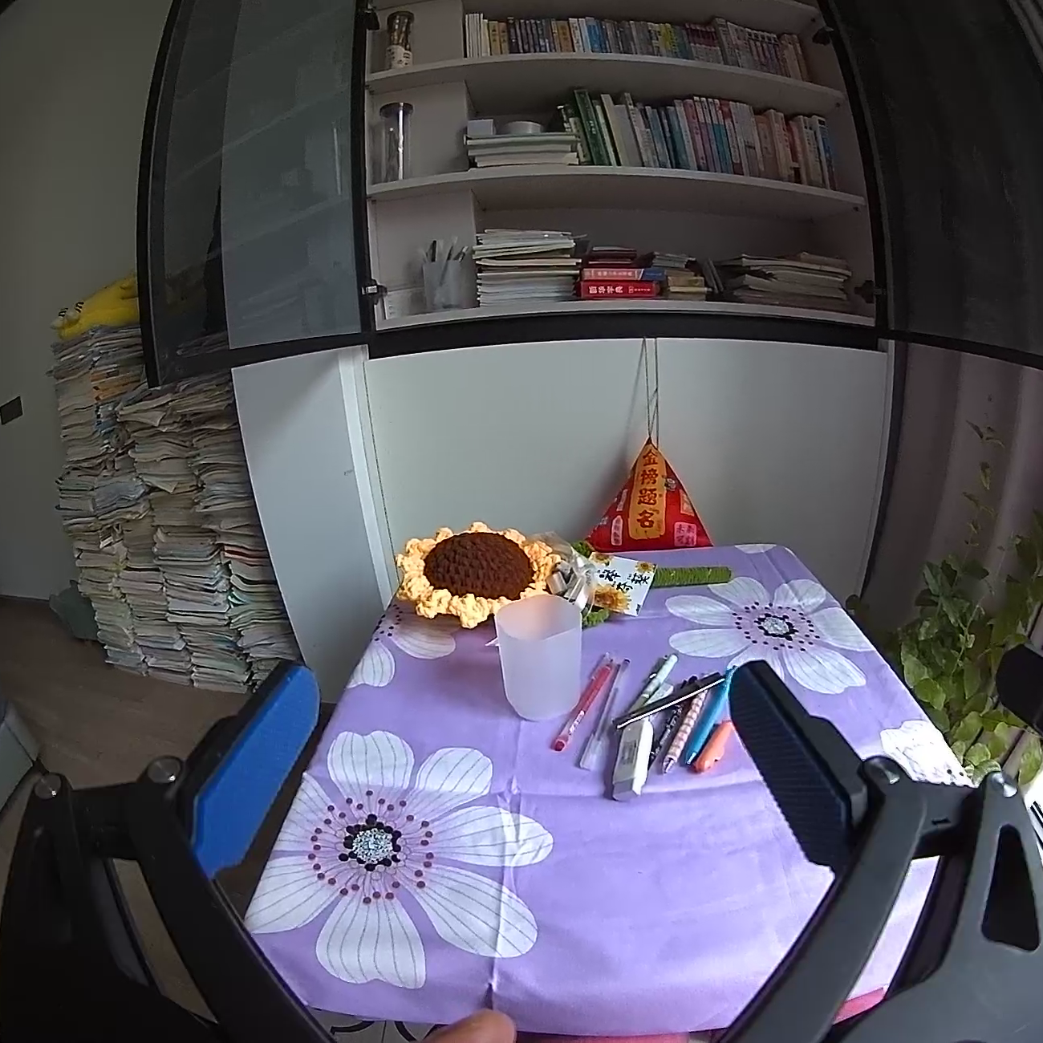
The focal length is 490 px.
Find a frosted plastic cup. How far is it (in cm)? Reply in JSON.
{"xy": [538, 655], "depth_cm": 39.5}
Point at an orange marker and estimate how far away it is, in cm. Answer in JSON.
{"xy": [711, 747], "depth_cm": 36.1}
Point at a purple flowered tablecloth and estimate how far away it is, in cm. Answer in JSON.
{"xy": [606, 882], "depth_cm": 26.6}
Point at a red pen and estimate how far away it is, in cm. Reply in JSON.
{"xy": [584, 701], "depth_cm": 43.8}
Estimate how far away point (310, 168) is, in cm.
60.9
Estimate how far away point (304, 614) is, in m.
0.958
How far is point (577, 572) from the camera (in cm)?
56.6
